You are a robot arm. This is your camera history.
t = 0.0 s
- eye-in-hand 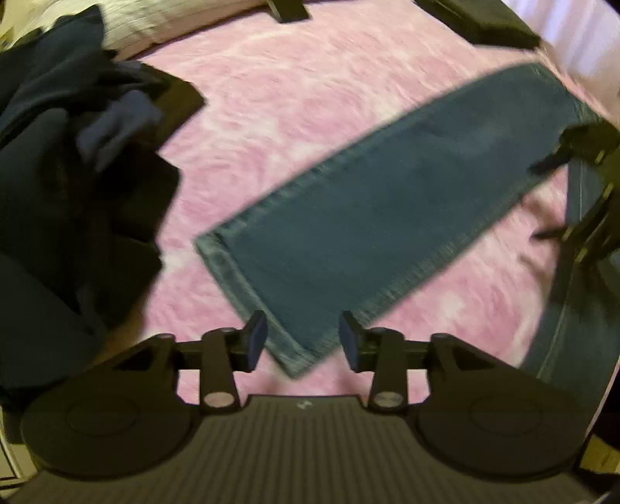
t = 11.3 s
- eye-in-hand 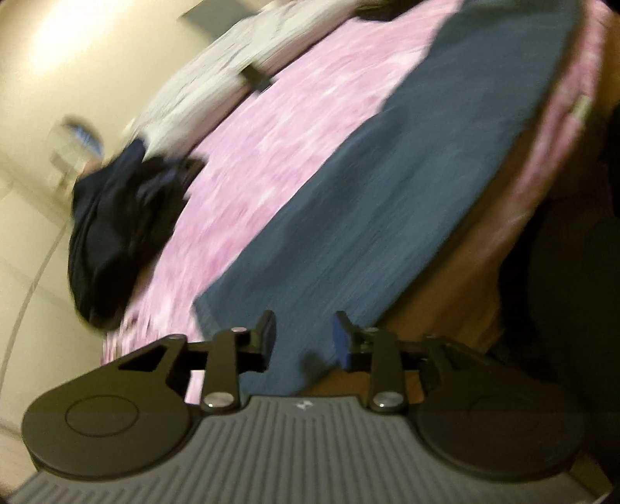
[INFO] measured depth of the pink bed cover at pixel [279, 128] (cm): 51.6
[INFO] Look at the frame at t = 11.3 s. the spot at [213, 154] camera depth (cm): 68.6
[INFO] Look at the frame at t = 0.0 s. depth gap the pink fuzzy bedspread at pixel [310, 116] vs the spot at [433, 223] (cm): 6.5
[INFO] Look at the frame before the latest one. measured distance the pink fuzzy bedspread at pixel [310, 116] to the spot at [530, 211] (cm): 30.7
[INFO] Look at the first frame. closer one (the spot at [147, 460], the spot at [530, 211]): spot at [147, 460]
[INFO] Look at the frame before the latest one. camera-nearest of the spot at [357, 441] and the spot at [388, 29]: spot at [357, 441]
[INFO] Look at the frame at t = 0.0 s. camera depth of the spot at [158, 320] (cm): 22.4
